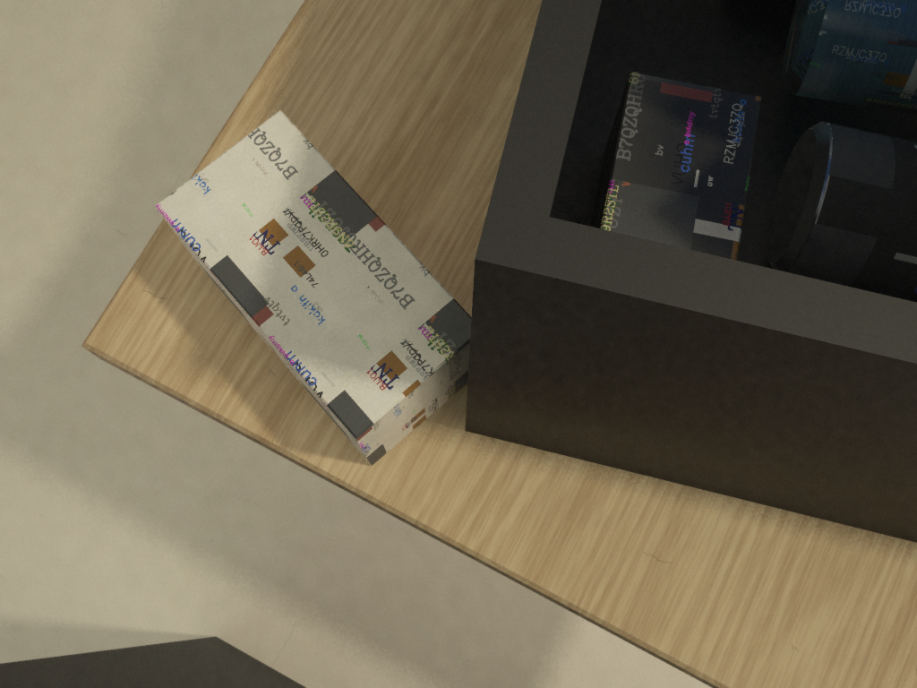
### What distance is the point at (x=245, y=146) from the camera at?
About 0.385 m

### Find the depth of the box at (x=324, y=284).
About 0.371 m

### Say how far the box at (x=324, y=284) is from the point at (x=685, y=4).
About 0.242 m

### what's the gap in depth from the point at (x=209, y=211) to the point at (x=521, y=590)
About 0.683 m

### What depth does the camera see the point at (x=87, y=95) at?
About 1.212 m

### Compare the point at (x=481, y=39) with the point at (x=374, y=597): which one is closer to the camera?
The point at (x=481, y=39)

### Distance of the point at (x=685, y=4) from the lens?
About 0.481 m

